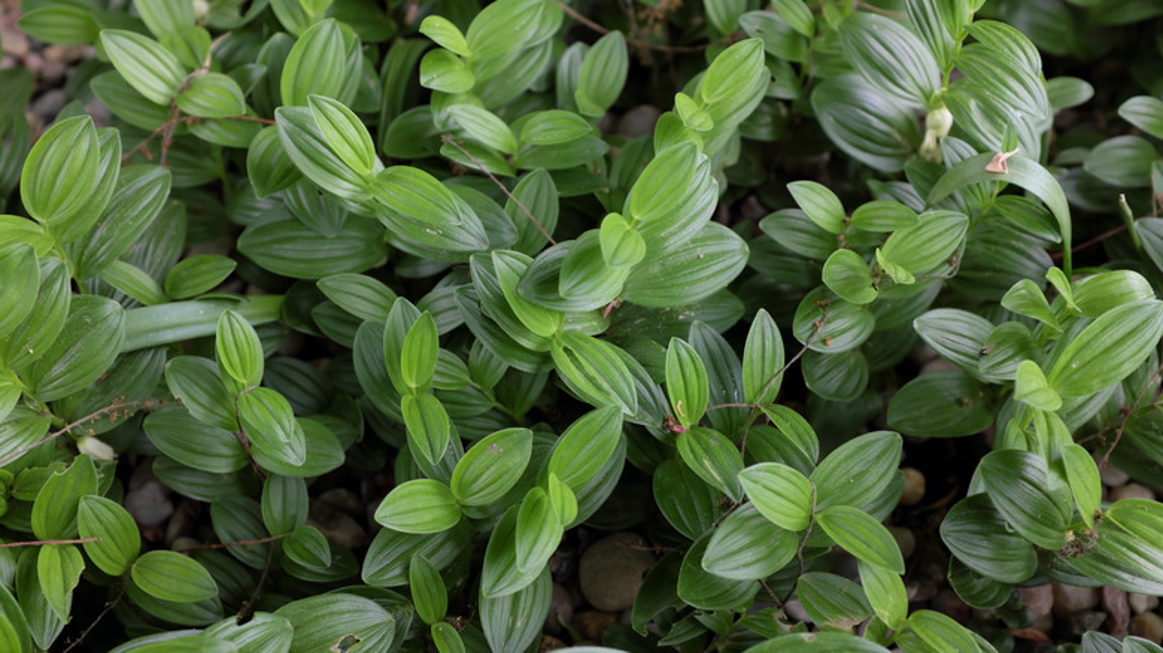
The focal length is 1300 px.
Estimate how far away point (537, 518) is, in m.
0.463
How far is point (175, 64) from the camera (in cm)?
57.5
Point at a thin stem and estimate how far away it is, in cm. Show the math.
Pixel: (233, 543)
Edges: (175, 552), (290, 535)
Size in the image = sqrt((290 - 175)**2 + (552 - 535)**2) = 116 px
Real size ~ 4.7 cm
Depth = focal length * real size / size in the image = 1300 * 4.7 / 116 = 52.7 cm
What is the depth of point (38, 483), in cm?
50.5
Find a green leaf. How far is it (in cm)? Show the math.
Pixel: (1011, 175)
Edges: (949, 169), (1069, 207)
Size in the image = sqrt((1069 - 949)**2 + (207 - 169)**2) = 126 px
Real size ~ 5.1 cm
Depth = focal length * real size / size in the image = 1300 * 5.1 / 126 = 52.6 cm
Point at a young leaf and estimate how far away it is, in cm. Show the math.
Pixel: (762, 361)
Edges: (759, 404), (765, 309)
Size in the image = sqrt((765 - 759)**2 + (404 - 309)**2) = 95 px
Real size ~ 3.7 cm
Depth = focal length * real size / size in the image = 1300 * 3.7 / 95 = 50.6 cm
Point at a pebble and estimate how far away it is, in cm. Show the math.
Pixel: (615, 570)
Edges: (594, 606), (635, 535)
Size in the image = sqrt((635 - 594)**2 + (606 - 535)**2) = 82 px
Real size ~ 3.5 cm
Depth = focal length * real size / size in the image = 1300 * 3.5 / 82 = 55.5 cm
